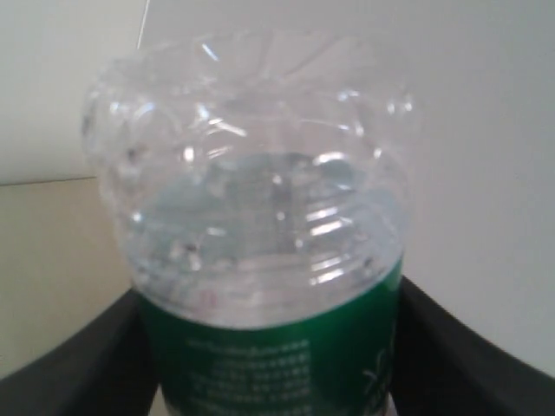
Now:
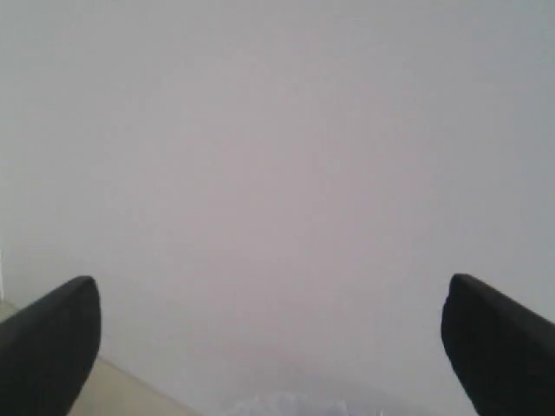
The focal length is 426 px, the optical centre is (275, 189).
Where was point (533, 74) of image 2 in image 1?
out of view
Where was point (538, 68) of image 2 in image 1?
out of view
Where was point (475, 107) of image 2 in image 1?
out of view
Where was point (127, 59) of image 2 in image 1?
out of view
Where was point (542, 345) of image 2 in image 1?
on the gripper
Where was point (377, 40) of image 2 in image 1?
out of view
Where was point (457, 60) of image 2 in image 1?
out of view
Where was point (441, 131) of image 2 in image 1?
out of view
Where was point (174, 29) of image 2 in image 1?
out of view
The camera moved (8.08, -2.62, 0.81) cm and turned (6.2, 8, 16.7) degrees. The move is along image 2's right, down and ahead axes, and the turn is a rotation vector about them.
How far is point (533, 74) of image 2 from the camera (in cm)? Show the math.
Same point in image 1: out of view, so can't triangulate
Depth by eye ≈ 31.7 cm
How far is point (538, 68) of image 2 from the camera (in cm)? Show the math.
Same point in image 1: out of view, so can't triangulate
Depth by eye ≈ 31.5 cm
